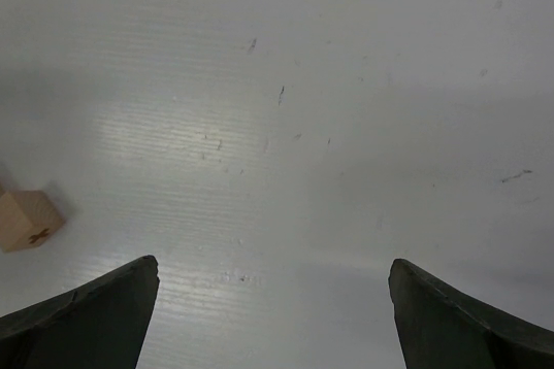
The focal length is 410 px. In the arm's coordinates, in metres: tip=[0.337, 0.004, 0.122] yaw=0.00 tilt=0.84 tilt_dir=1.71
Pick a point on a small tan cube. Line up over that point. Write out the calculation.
Small tan cube: pixel (23, 219)
Spot straight below the gripper: (308, 237)
Offset right in the picture ≈ -0.179 m
Offset up in the picture ≈ 0.012 m
Picture right, in the arm's axes = (cos(yaw), sin(yaw)) = (cos(0.00), sin(0.00)) = (1.000, 0.000)
Picture up, in the arm's axes = (-sin(yaw), cos(yaw)) = (0.000, 1.000)
Move = offset right · picture right + offset up · picture up = -0.179 · (1.000, 0.000) + 0.012 · (0.000, 1.000) = (-0.179, 0.012) m
Target = tip + move = (0.337, 0.004) + (-0.179, 0.012) = (0.158, 0.016) m
Distance to move = √((-0.179)² + 0.012²) = 0.179 m
Already lined up (within 0.02 m)? 0.179 ≥ 0.02, so no
